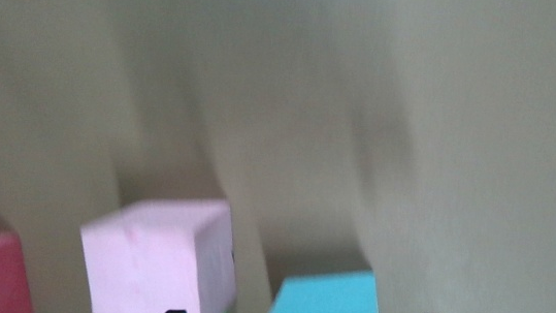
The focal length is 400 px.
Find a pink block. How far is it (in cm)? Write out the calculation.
Location: (157, 255)
Edges: (88, 278), (234, 269)
Apparent size = √((234 − 88)² + (278 − 269)²) = 146 px
Real size ≈ 7.9 cm
Distance = focal length × real size / apparent size = 400 × 7.9 / 146 = 21.6 cm
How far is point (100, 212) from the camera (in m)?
0.261
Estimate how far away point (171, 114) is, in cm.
24.6
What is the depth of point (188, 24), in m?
0.236
